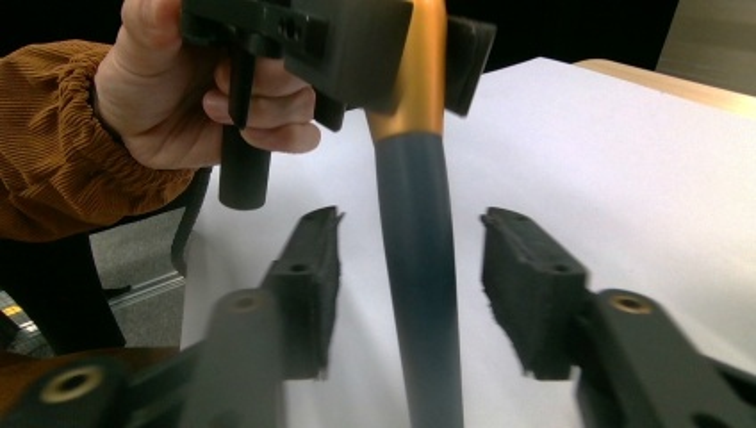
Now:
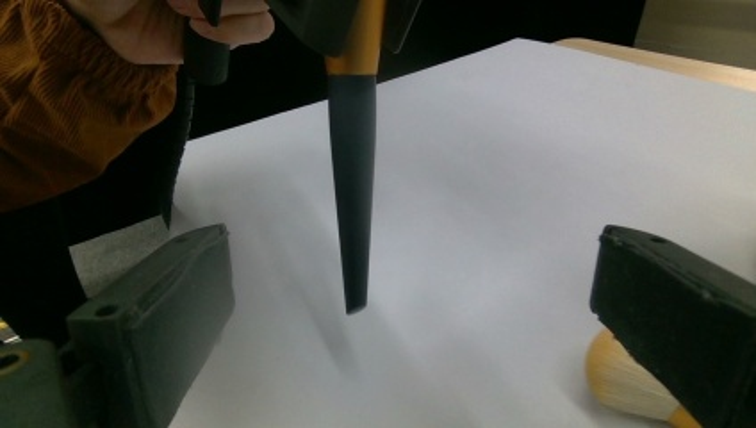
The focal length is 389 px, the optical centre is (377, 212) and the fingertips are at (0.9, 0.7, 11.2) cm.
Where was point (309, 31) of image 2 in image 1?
[341, 86]
